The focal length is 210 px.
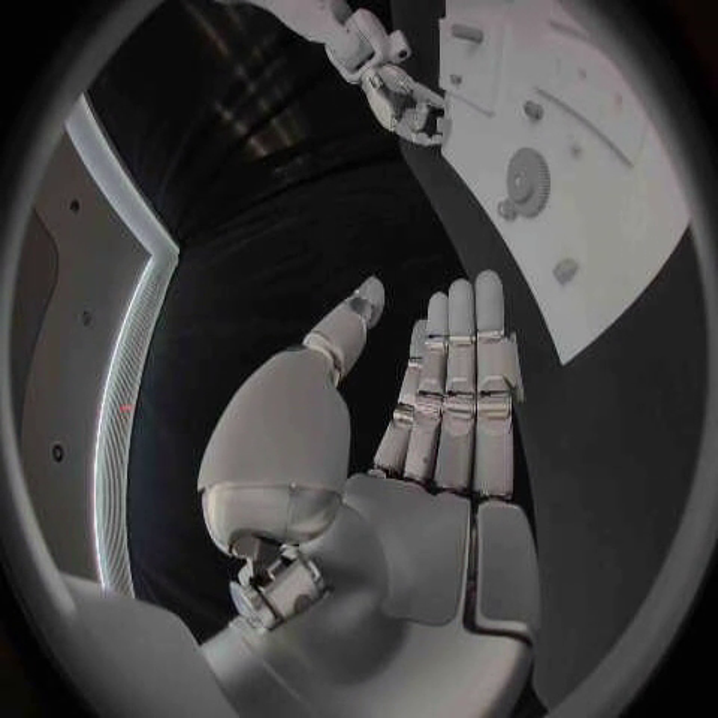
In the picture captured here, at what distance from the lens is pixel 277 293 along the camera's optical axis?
0.844m

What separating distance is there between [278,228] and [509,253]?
1173 millimetres

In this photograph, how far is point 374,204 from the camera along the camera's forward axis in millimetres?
1001

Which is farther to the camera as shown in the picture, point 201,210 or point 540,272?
point 201,210

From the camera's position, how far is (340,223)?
966 mm

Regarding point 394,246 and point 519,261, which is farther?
point 394,246

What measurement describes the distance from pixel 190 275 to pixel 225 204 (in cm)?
50.7

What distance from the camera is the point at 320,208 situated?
3.439ft

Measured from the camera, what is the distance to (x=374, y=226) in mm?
924

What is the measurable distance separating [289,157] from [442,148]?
132.3 centimetres

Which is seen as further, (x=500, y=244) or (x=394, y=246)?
(x=394, y=246)

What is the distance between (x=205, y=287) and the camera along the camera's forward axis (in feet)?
3.169

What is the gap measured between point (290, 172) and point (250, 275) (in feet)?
2.470

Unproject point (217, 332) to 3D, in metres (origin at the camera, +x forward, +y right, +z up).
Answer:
(0.819, -0.677, 0.097)

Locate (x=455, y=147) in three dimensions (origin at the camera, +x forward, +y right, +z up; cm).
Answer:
(26.4, 16.2, 29.6)

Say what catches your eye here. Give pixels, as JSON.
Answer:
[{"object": "board", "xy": [628, 286]}, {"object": "gear", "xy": [525, 180]}]

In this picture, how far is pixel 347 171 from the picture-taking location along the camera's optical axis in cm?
119.6

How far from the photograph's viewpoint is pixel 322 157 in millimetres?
1163
